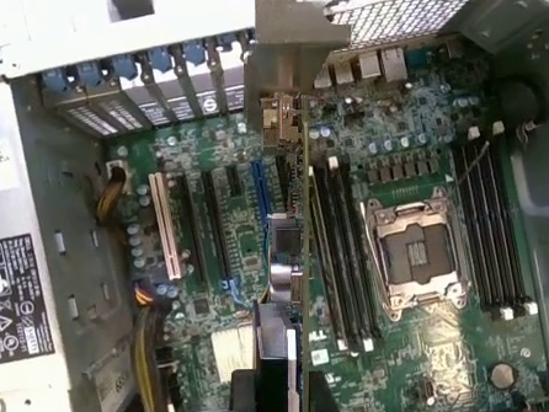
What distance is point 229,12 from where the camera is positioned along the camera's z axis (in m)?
0.251

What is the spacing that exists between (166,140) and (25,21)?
0.166 metres

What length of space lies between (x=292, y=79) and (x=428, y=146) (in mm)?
279

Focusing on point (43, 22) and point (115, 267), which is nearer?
point (115, 267)

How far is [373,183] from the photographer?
40.5 centimetres

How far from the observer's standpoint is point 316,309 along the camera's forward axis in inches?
15.68

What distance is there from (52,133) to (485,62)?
1.117 feet

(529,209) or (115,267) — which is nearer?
(115,267)

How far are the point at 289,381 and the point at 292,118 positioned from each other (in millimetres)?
84

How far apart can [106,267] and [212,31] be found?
0.186m

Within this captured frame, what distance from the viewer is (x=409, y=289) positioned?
0.400 m

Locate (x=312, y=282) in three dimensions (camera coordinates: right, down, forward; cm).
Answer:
(3.0, 6.2, 39.7)

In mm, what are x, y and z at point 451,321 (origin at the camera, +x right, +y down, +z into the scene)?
(145, 96, 404)

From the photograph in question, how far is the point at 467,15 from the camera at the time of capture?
0.343m

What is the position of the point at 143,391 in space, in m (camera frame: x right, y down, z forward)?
(-0.086, 0.122, 0.308)

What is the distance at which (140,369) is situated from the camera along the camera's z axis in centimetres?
30.6

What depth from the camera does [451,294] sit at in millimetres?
403

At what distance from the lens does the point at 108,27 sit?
24.7 cm

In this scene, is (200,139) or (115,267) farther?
(200,139)

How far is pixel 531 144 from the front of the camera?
0.392m

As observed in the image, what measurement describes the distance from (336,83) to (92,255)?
0.744 ft
